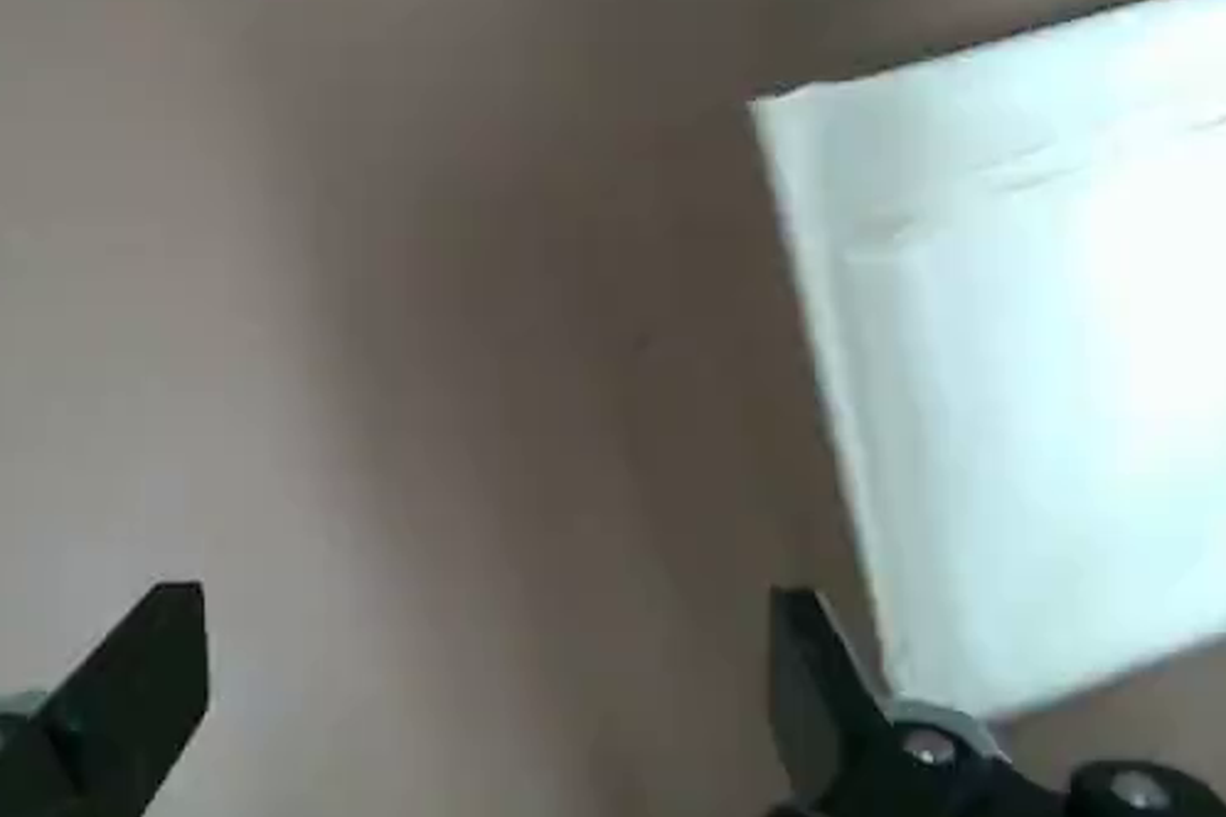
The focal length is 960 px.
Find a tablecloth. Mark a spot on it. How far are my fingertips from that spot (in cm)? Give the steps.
Where the fingertips would meet: at (492, 601), depth ≈ 15.6 cm
Tablecloth: at (1081, 380), depth ≈ 38.4 cm
Forward = object depth − fingertip depth = 38.4 − 15.6 = 22.8 cm
Right of the fingertips ≈ 22.6 cm
Down from the fingertips ≈ -1.5 cm
Total distance = √(forward² + right² + down²) = √(22.8² + 22.6² + (-1.5)²) = 32.1 cm
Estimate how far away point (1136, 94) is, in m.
0.385
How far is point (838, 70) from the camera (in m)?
0.374
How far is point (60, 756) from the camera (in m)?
0.102
